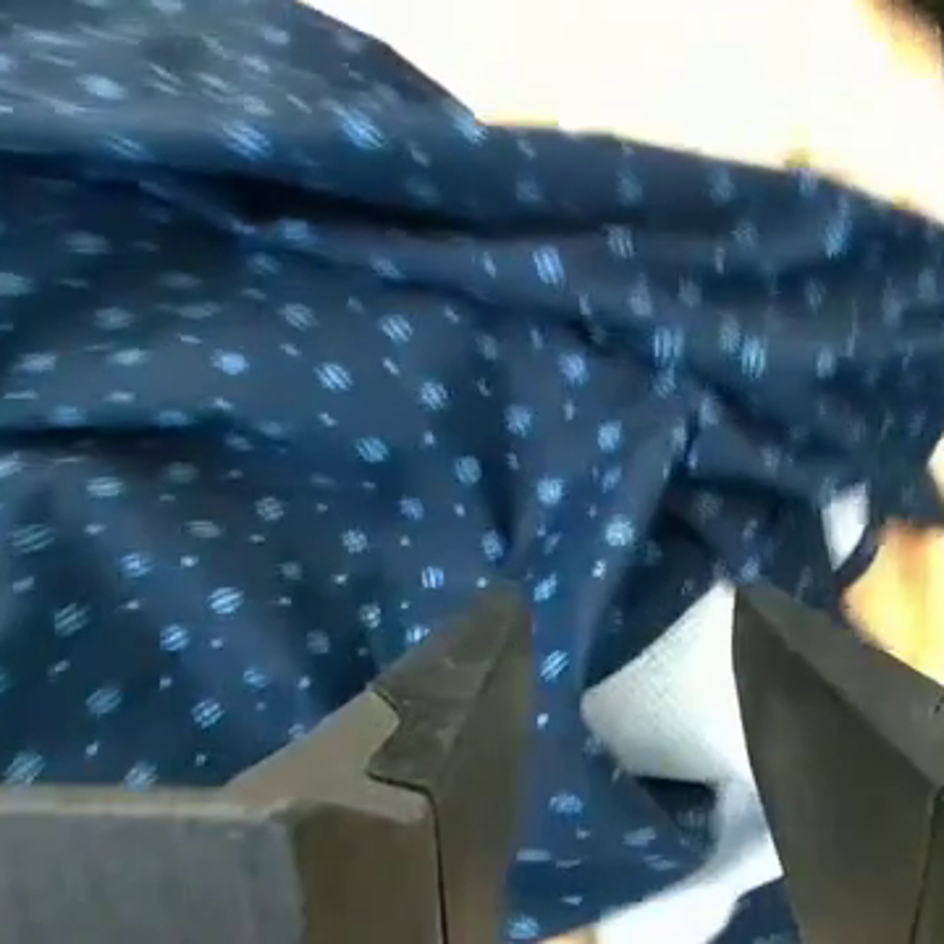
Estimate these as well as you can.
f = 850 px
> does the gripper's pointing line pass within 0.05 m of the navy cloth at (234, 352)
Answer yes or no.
No.
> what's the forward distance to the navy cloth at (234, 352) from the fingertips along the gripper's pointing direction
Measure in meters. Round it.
0.06 m.
